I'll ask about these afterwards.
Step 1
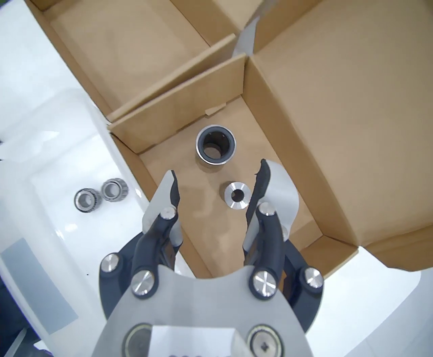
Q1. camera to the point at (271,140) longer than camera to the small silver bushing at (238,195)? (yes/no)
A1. Yes.

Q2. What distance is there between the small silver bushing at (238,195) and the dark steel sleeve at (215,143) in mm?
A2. 84 millimetres.

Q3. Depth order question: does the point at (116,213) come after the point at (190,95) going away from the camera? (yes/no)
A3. Yes.

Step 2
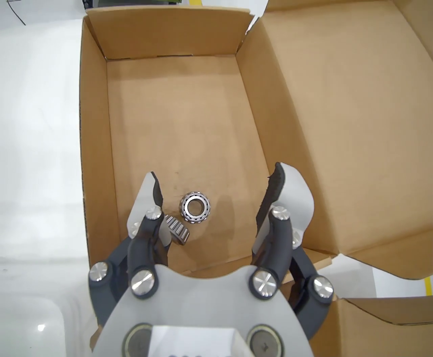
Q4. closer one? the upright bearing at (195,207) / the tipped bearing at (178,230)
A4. The tipped bearing.

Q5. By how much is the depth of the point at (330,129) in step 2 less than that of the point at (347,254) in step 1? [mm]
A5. 37 millimetres.

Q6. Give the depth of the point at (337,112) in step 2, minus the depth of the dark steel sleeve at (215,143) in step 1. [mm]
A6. -77 millimetres.

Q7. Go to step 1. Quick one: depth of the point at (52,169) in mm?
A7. 251 millimetres.

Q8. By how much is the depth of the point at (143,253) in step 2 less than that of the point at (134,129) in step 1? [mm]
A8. 145 millimetres.

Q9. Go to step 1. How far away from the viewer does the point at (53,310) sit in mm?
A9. 241 millimetres.

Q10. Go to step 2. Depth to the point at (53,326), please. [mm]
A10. 147 millimetres.

